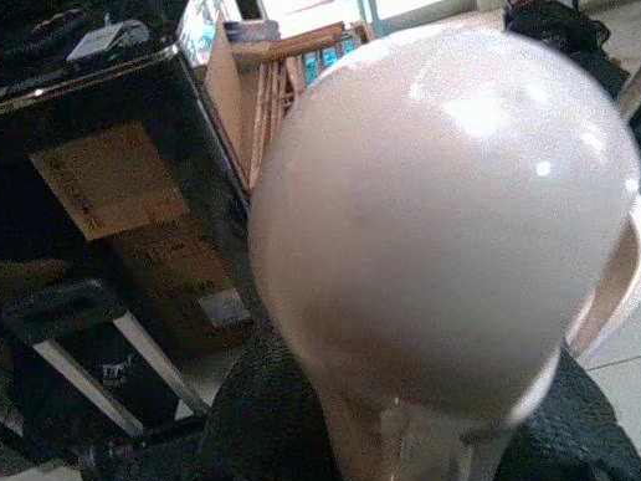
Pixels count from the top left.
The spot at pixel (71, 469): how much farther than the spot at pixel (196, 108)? about 41.9 cm
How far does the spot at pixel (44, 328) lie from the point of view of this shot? about 70.4 cm
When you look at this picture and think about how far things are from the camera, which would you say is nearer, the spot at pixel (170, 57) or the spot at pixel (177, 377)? the spot at pixel (170, 57)
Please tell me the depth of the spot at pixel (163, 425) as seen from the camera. about 90.3 cm
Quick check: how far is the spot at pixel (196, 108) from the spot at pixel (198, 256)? about 37.3 cm
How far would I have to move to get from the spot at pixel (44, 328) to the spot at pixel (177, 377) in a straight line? about 20.5 cm
